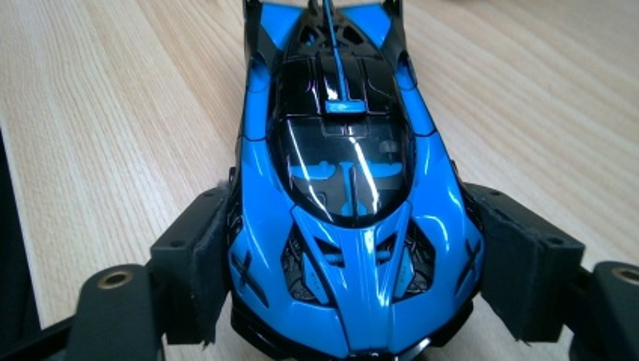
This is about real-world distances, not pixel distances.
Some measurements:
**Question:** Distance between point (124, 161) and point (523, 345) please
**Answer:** 6.4 in

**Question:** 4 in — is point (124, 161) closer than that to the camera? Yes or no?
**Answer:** no

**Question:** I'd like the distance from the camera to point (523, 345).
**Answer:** 4.0 in

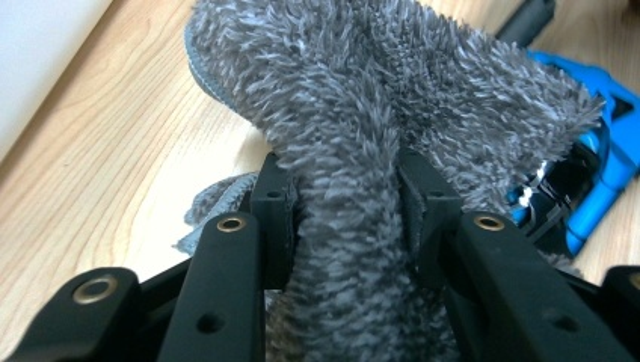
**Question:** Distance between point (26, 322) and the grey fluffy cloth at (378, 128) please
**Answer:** 6.3 in

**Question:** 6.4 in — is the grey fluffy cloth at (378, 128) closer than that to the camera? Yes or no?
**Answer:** yes

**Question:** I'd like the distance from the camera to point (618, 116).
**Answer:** 5.2 in

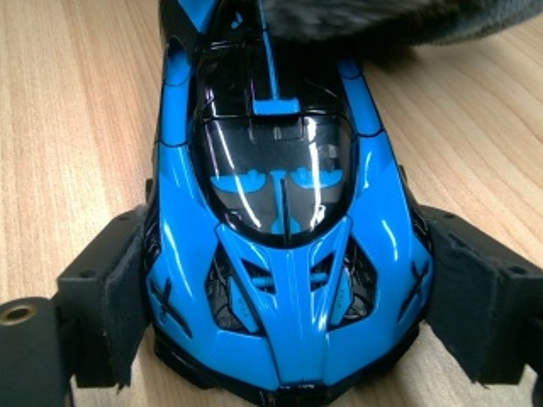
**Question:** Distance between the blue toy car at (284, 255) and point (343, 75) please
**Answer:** 1.9 in

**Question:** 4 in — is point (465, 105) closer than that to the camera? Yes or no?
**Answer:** no

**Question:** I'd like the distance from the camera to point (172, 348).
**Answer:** 2.9 in

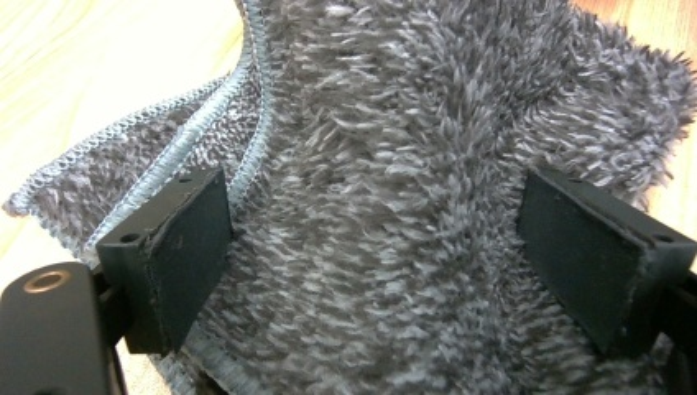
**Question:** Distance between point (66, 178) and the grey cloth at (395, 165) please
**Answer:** 3.7 in

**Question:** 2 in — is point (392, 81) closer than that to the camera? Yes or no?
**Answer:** no

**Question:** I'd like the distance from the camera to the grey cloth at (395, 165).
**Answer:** 3.8 in

